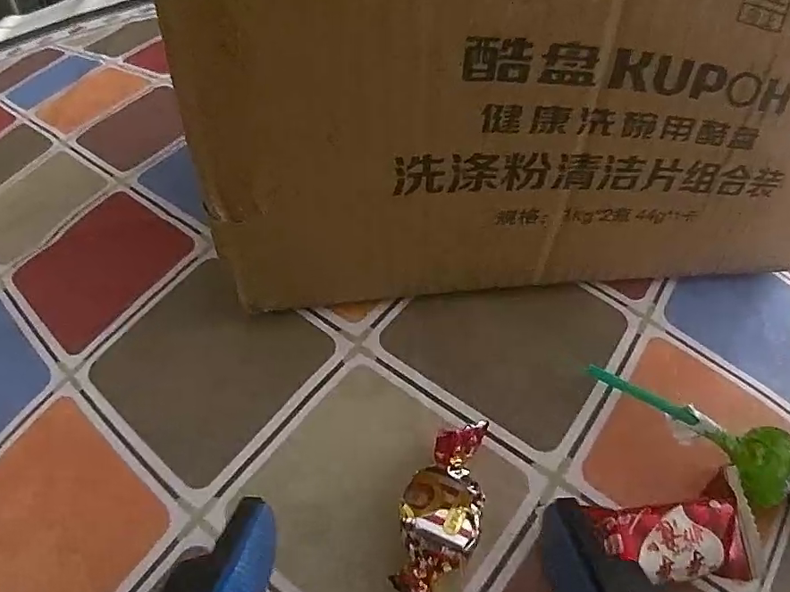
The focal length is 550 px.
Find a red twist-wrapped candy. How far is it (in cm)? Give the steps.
Pixel: (441, 512)
Edge pixels: (400, 523), (479, 534)
Span in pixels = √((479 - 400)² + (534 - 523)²) = 80 px
Physical span ≈ 1.9 cm
Distance from the camera = focal length · physical span / span in pixels = 550 · 1.9 / 80 = 13.1 cm
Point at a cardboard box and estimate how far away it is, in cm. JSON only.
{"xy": [466, 45], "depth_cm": 10.6}
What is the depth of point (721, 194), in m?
0.15
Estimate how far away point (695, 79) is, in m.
0.12
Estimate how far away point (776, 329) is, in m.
0.19
